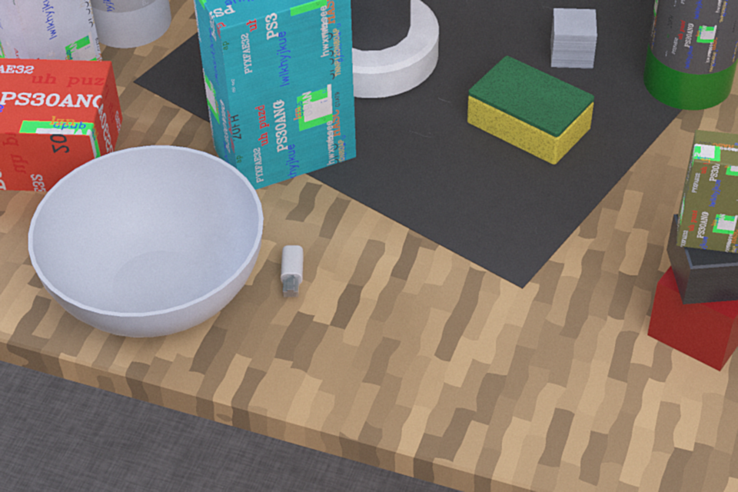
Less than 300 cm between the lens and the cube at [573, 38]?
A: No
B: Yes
B
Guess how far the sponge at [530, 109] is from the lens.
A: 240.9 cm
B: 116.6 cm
B
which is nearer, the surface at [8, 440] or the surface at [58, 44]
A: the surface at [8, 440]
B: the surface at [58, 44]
B
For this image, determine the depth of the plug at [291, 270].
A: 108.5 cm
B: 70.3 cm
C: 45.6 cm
A
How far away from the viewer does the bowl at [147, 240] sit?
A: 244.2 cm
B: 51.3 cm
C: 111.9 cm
C
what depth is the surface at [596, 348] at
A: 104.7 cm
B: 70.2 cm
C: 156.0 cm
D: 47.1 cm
A
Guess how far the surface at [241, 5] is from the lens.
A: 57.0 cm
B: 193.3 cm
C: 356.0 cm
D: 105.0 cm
D
